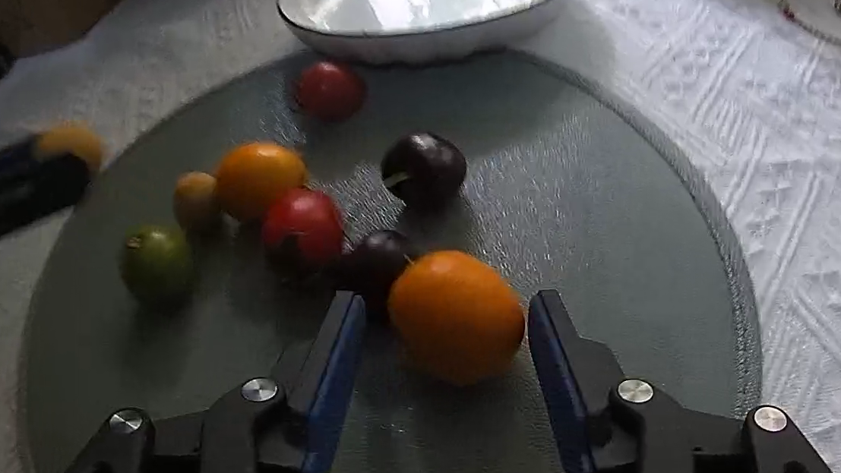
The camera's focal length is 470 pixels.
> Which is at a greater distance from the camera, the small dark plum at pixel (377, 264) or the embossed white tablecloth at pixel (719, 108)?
I'd go with the embossed white tablecloth.
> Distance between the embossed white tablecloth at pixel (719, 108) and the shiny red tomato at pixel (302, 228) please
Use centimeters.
Best guess: 18.0 cm.
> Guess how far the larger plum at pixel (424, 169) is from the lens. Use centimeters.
15.4 cm or so.
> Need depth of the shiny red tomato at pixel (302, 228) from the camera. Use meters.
Somewhere near 0.140 m.
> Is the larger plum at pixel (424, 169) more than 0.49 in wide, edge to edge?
yes
